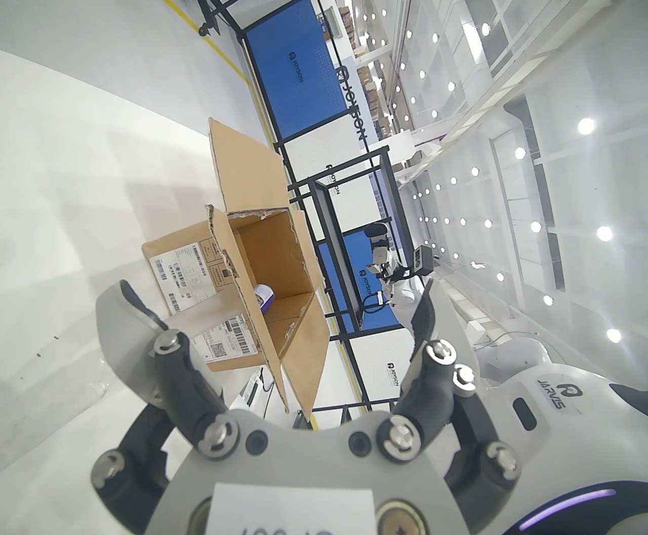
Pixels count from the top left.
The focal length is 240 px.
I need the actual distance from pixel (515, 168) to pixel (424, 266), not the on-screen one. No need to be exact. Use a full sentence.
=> Measured point to point, pixel (515, 168) and pixel (424, 266) are 5.0 metres apart.
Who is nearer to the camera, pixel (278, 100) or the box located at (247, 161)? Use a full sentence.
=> Of pixel (278, 100) and the box located at (247, 161), the one in front from the camera's view is the box located at (247, 161).
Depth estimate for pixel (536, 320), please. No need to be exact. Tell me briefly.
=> The camera's distance to pixel (536, 320) comes out to 4.2 metres.
